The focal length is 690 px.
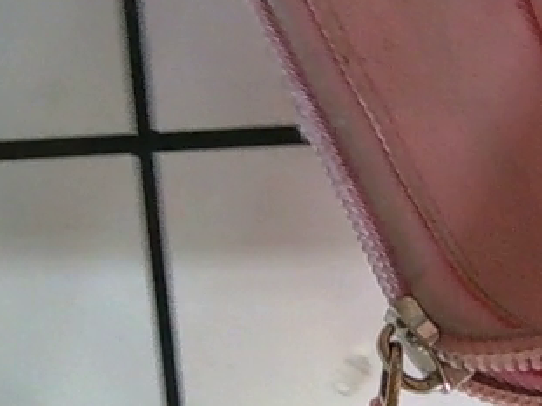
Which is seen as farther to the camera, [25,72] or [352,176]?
[25,72]

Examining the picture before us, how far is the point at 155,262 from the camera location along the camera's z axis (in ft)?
0.45

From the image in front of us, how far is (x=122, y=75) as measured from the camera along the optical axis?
0.435 feet

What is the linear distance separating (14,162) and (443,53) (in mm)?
83

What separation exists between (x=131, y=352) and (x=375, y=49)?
7.7 cm

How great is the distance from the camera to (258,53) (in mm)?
129

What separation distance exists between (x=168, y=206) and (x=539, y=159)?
6.9 centimetres

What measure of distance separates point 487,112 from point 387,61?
0.062ft

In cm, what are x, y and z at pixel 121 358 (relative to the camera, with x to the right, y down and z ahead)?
(-3.0, 3.1, 14.2)

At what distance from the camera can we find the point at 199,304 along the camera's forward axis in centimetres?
13.8

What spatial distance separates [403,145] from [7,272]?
82 millimetres

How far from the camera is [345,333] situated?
13.5 centimetres

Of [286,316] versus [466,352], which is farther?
[286,316]

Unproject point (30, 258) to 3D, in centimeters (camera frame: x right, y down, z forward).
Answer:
(-4.7, 1.1, 14.1)

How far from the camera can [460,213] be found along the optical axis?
111 mm

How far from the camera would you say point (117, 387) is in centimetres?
14.3

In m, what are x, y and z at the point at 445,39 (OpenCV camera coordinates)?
(0.029, -0.028, 0.115)

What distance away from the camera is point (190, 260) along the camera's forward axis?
0.14 m

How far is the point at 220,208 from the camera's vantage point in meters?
0.13

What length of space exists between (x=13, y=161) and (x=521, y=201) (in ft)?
0.31

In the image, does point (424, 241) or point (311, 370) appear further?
point (311, 370)
